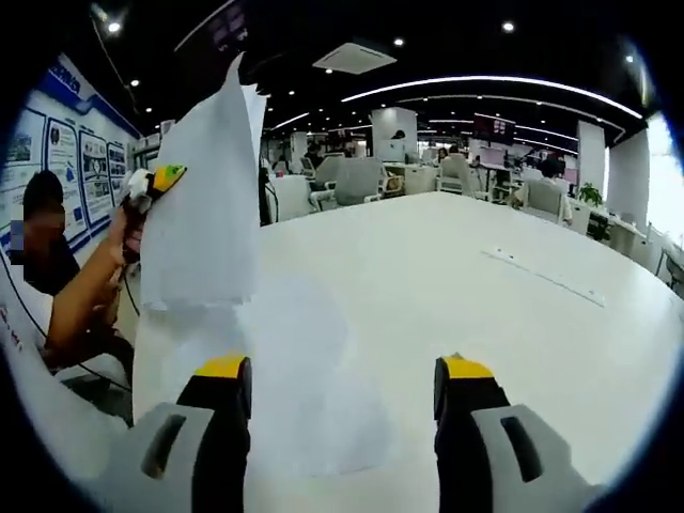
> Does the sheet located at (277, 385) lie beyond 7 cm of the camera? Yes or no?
Yes
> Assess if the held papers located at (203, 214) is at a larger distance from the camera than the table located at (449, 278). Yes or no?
No
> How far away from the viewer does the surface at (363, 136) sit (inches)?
About 195.5 in
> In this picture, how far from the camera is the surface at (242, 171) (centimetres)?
About 19.9 cm
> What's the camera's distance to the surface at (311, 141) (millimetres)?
About 4736 mm
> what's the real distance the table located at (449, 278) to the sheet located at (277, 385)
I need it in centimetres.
About 26.4 cm
